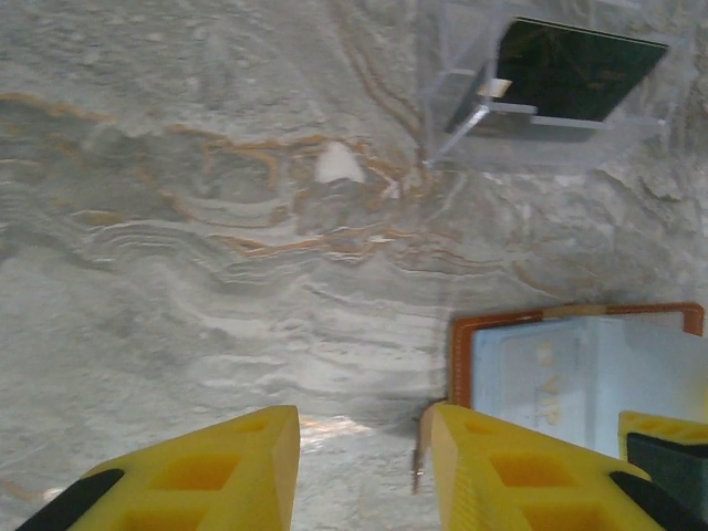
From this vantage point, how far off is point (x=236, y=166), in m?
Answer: ~0.171 meters
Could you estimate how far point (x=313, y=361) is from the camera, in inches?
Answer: ~7.5 inches
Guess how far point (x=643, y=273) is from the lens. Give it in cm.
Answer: ~26.3 centimeters
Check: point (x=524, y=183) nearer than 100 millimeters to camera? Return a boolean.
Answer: false
